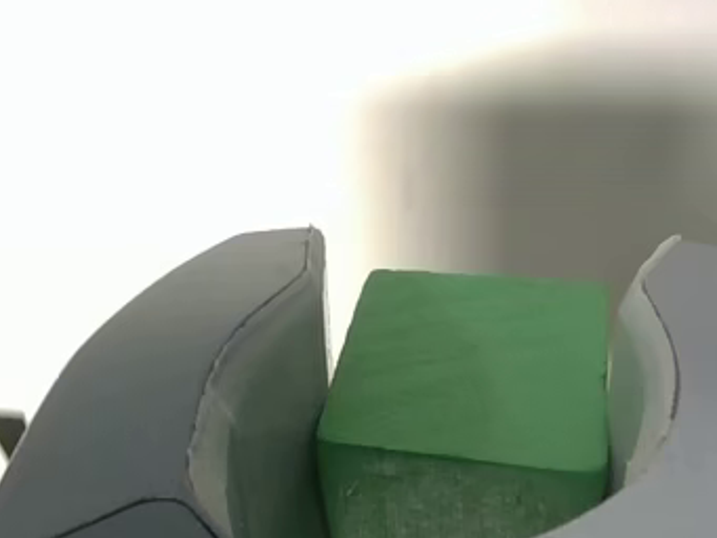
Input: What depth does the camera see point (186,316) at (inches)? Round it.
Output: 4 in
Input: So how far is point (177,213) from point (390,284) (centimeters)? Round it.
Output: 14 cm
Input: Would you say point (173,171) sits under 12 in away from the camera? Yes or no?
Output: Yes
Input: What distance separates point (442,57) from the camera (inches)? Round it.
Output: 8 in
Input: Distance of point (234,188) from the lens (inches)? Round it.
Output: 9 in
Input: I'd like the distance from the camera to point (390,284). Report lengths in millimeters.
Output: 119 mm
